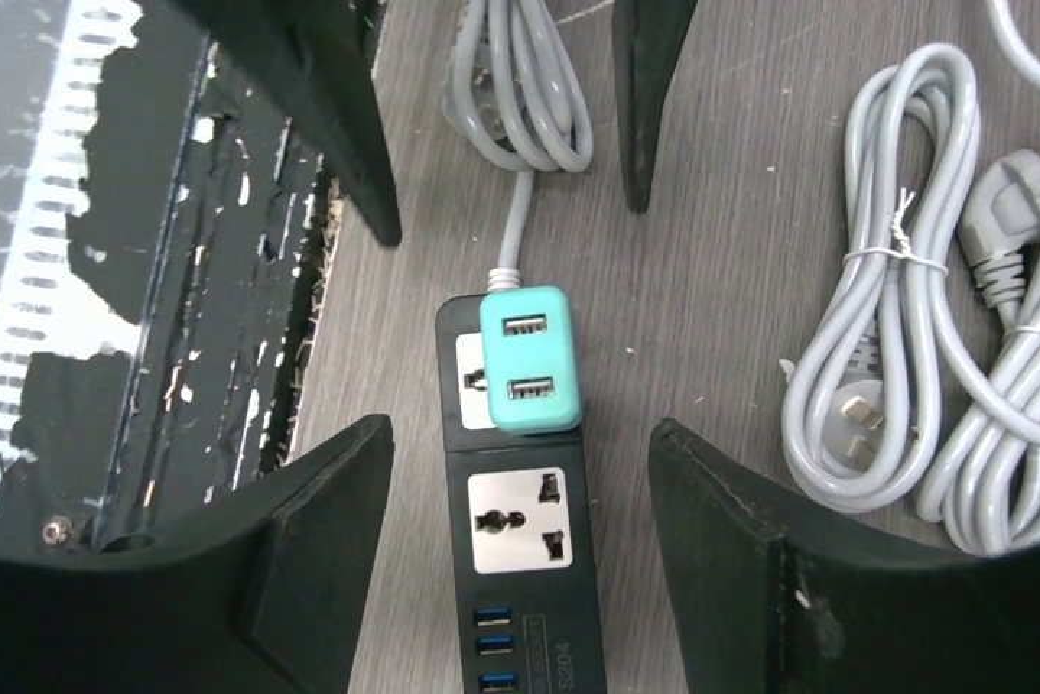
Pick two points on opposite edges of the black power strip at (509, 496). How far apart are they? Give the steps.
Physical size ≈ 4.8 cm
Opposite edges: (449, 502), (587, 489)
Size in pixels = √((587 - 449)² + (502 - 489)²) = 139 px
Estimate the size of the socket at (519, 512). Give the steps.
Physical size ≈ 3.3 cm
Opposite edges: (516, 472), (524, 570)
Size in pixels = √((524 - 516)² + (570 - 472)²) = 98 px
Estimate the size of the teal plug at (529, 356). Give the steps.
Physical size ≈ 4.1 cm
Opposite edges: (521, 288), (538, 433)
Size in pixels = √((538 - 521)² + (433 - 288)²) = 146 px
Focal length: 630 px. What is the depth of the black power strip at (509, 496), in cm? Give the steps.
Depth = focal length · physical size / size in pixels = 630 · 4.8 / 139 = 21.8 cm
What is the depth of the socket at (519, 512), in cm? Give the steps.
Depth = focal length · physical size / size in pixels = 630 · 3.3 / 98 = 21.2 cm
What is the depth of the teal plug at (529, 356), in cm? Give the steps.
Depth = focal length · physical size / size in pixels = 630 · 4.1 / 146 = 17.7 cm
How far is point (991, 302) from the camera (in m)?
0.233
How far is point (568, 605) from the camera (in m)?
0.211
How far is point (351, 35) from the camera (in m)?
0.182
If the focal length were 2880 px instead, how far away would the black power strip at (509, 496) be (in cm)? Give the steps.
Depth = focal length · physical size / size in pixels = 2880 · 4.8 / 139 = 99.5 cm
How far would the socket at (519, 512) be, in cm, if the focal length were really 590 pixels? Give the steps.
Depth = focal length · physical size / size in pixels = 590 · 3.3 / 98 = 19.9 cm
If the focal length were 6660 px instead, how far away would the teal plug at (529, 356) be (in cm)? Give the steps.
Depth = focal length · physical size / size in pixels = 6660 · 4.1 / 146 = 187.0 cm
